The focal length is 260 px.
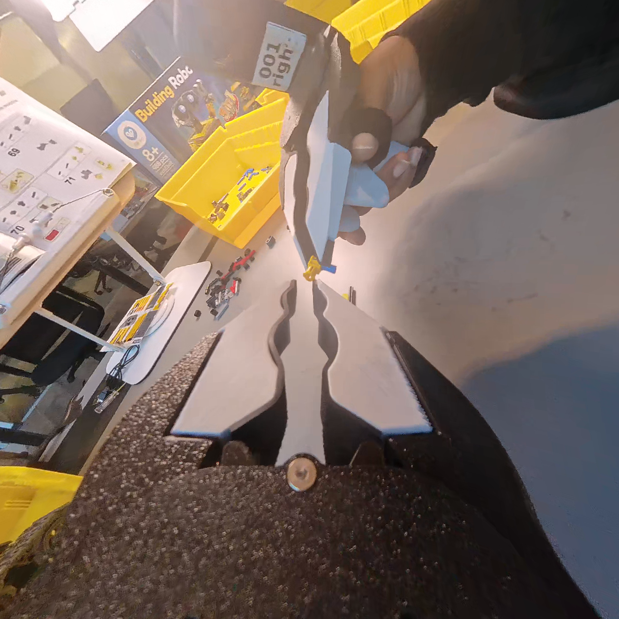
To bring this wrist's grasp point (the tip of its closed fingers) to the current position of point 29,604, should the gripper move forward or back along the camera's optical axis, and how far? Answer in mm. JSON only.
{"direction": "back", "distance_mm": 114}

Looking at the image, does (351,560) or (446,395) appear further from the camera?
(446,395)

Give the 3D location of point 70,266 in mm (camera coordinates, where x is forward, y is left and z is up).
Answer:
(330, 304, 54)

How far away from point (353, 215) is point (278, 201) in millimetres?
253

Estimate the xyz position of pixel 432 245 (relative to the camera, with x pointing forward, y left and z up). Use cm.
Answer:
(22.4, -10.6, 5.6)

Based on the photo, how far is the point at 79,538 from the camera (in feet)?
0.153

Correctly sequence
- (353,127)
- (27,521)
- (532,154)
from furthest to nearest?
(27,521), (532,154), (353,127)

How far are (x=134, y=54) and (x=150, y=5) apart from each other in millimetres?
98

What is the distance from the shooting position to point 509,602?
3.8 cm

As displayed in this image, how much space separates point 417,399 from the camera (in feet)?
0.236

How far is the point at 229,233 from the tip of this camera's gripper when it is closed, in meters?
0.273

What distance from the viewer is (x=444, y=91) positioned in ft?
0.612

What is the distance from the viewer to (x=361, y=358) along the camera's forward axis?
0.280 feet

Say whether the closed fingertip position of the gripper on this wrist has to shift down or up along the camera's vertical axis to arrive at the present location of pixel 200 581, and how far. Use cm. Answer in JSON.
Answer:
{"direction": "down", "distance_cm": 5.6}

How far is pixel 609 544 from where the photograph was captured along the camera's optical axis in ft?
0.332

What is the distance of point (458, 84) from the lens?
0.610 ft

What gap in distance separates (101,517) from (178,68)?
733mm

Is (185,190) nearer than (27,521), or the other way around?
(27,521)

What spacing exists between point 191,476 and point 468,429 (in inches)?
2.54

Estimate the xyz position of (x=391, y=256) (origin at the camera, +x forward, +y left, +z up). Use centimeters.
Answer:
(24.1, -7.7, 4.9)

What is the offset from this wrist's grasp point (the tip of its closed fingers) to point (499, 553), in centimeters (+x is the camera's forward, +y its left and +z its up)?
(-11.0, -3.1, -5.4)

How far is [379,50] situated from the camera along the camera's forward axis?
172mm

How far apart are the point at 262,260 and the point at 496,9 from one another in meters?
0.302

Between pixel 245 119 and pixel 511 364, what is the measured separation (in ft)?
1.779

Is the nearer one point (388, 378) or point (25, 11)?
point (388, 378)

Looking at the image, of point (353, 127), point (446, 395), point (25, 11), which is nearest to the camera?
point (446, 395)

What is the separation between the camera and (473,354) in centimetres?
16.2
